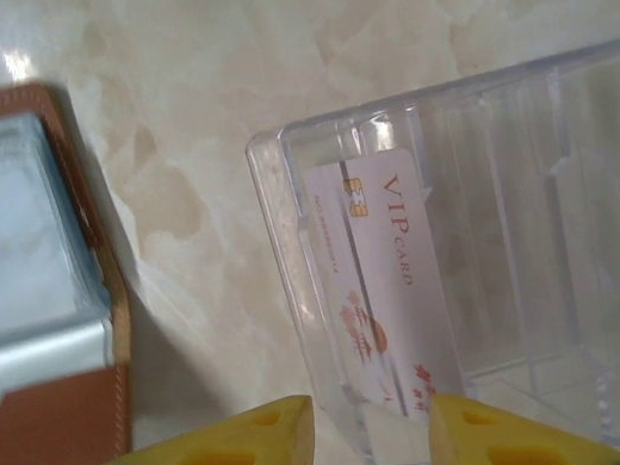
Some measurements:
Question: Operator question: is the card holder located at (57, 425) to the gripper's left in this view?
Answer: Yes

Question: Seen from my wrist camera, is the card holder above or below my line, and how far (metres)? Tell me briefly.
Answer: I'd say 0.047 m down.

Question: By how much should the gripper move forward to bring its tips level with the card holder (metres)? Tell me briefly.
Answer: 0.041 m from the fingertips.

